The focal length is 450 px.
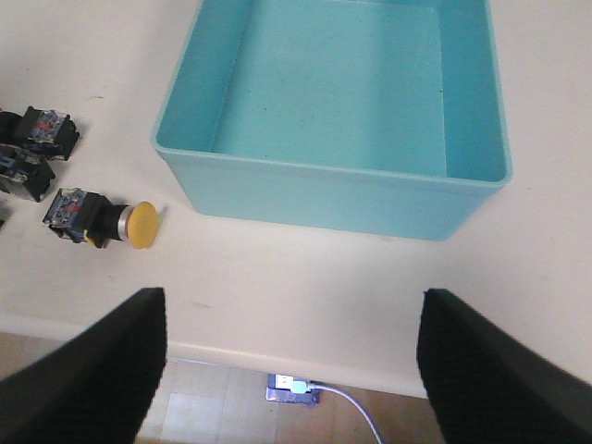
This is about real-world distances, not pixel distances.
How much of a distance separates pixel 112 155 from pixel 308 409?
2.761 feet

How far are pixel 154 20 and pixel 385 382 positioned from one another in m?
0.445

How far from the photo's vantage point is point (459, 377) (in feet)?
0.307

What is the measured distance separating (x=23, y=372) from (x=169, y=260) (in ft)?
1.019

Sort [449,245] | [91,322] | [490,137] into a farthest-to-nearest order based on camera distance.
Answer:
[449,245]
[91,322]
[490,137]

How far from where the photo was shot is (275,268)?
377 millimetres

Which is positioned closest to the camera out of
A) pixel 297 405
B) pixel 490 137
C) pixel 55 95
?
pixel 490 137

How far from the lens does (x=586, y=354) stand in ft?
1.138

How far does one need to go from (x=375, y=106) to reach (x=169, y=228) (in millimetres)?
231

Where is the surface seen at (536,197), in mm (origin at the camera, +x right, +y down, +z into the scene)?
(218, -12, 410)

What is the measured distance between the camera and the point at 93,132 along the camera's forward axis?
441 millimetres

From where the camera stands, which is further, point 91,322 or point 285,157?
point 285,157

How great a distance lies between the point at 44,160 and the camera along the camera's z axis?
1.293ft

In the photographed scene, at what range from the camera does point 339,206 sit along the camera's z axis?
0.348 metres

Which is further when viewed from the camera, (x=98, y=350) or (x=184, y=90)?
(x=184, y=90)

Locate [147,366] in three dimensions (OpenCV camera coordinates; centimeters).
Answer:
(-3.3, 3.5, 10.4)

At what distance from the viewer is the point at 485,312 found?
0.361 m

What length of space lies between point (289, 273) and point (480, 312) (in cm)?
15.4

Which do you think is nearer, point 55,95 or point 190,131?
point 190,131

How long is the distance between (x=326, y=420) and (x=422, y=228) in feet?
2.724

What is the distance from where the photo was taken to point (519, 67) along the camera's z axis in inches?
19.13

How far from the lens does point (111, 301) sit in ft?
1.190

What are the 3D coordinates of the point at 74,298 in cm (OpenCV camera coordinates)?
(-17.3, 6.9, 36.3)
